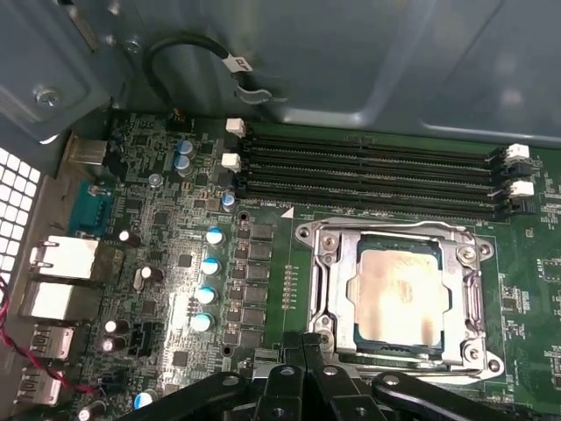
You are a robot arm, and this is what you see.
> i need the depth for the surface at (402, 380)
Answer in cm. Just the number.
10.8
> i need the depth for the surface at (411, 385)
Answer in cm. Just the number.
10.5
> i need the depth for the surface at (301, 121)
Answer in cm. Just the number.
19.9
